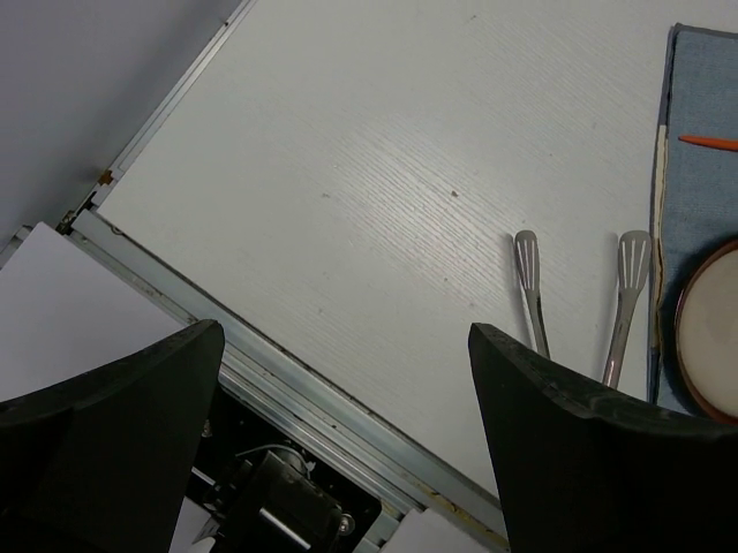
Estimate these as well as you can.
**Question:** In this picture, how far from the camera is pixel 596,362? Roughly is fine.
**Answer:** 43 centimetres

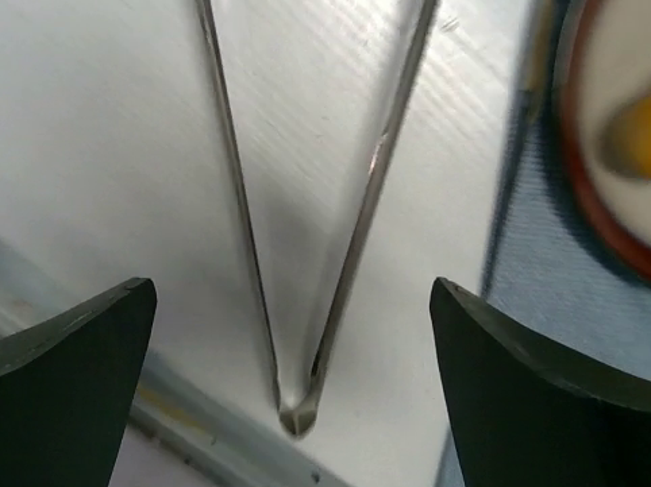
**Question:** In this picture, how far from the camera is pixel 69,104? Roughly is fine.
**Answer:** 22 centimetres

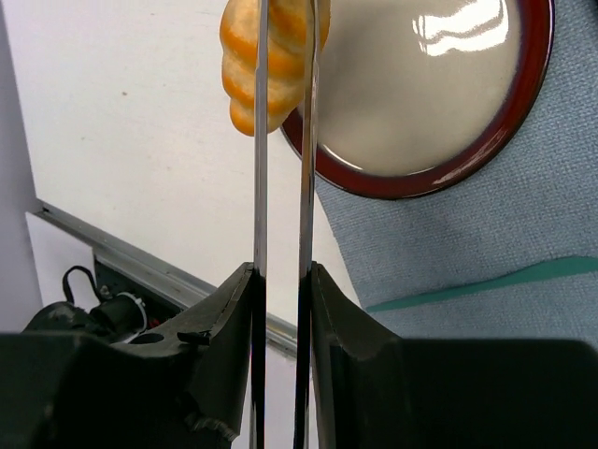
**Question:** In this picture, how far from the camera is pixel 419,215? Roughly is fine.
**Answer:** 30 centimetres

